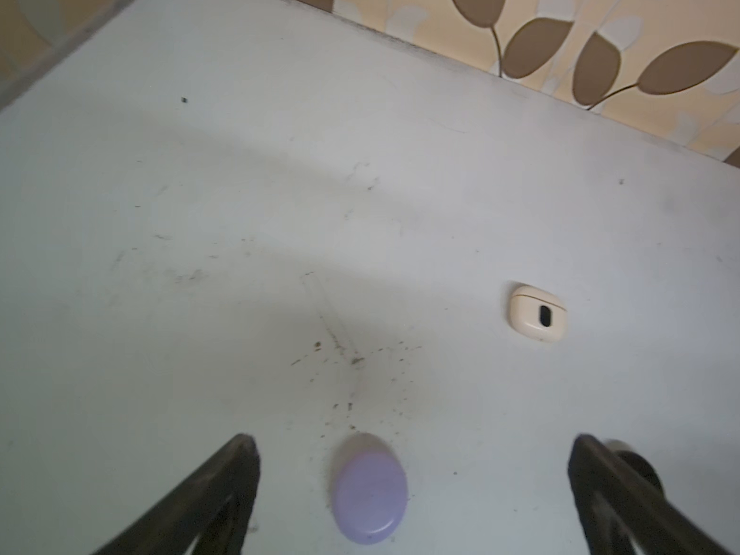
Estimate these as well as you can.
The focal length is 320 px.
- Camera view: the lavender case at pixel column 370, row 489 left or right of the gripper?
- The lavender case at pixel column 370, row 489 lies to the gripper's left.
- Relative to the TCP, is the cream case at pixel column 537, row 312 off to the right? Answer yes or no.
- yes
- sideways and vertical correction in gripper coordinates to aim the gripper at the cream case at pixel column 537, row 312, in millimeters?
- Aligning the claw with the cream case at pixel column 537, row 312 in the gripper frame takes 113 millimeters to the right and 70 millimeters down.
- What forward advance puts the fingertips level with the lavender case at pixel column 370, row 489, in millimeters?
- The approach depth from the fingertips to the lavender case at pixel column 370, row 489 is about 62 millimeters.
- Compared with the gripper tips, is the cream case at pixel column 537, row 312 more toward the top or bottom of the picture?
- The cream case at pixel column 537, row 312 is closer to the top edge than the gripper tips.
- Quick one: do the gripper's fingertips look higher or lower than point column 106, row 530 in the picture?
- The gripper's fingertips are higher in the picture.
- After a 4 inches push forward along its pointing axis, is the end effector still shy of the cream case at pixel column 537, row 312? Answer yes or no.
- yes
